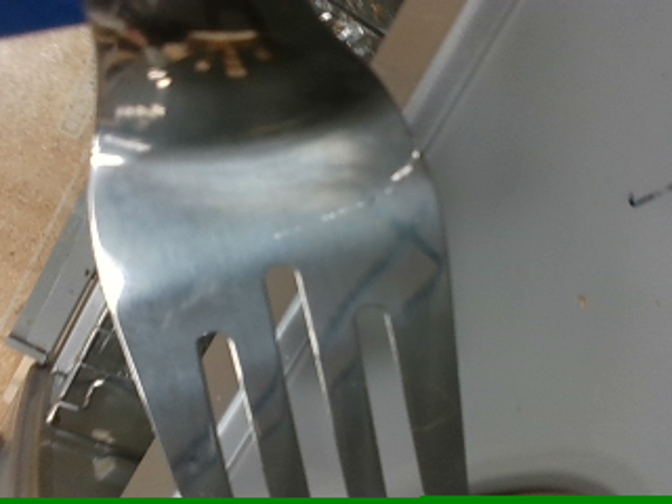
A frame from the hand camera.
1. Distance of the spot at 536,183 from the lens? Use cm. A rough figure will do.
17
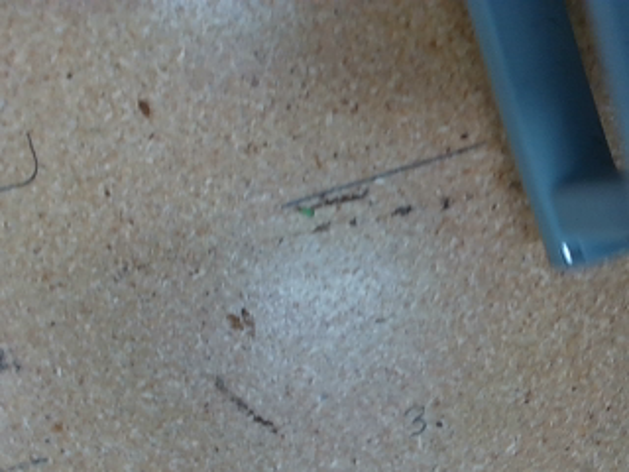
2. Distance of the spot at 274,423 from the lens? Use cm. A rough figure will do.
18
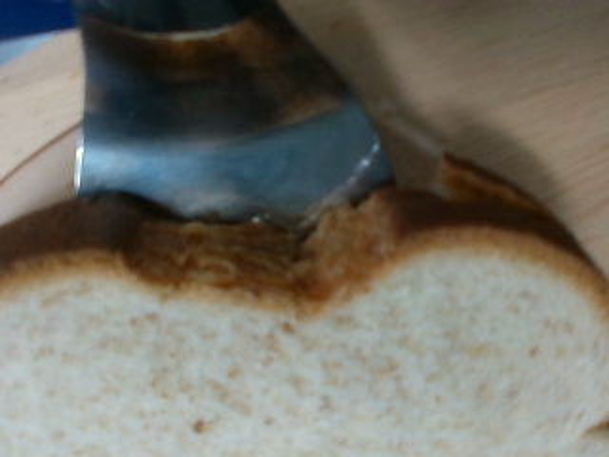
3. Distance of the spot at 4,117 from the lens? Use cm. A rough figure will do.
11
